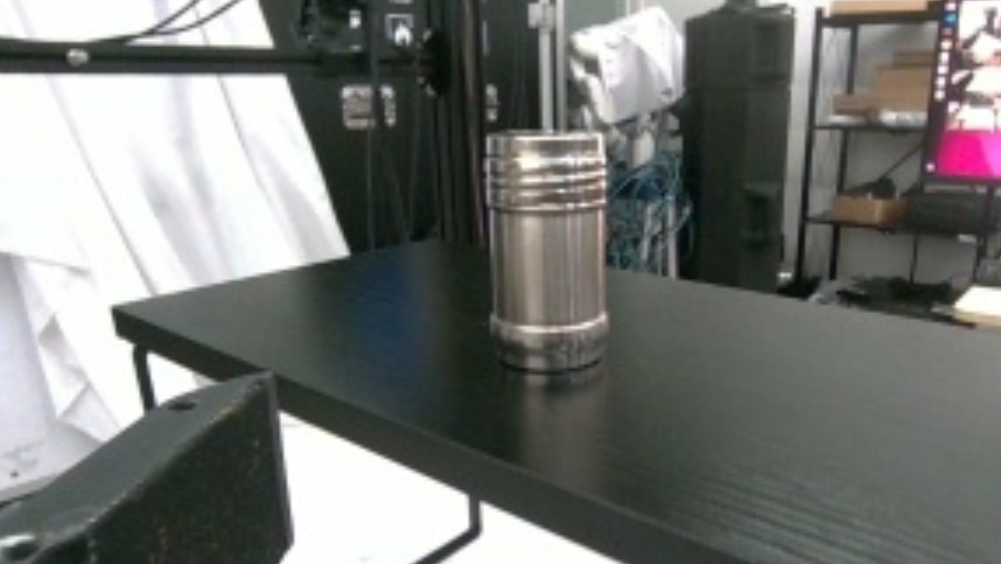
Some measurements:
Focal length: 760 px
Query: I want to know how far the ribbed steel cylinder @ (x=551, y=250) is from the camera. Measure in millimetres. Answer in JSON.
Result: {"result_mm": 251}
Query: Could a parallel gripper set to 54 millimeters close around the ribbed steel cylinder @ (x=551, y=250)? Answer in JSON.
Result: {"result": true}
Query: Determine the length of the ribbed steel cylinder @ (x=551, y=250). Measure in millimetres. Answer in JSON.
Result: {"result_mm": 81}
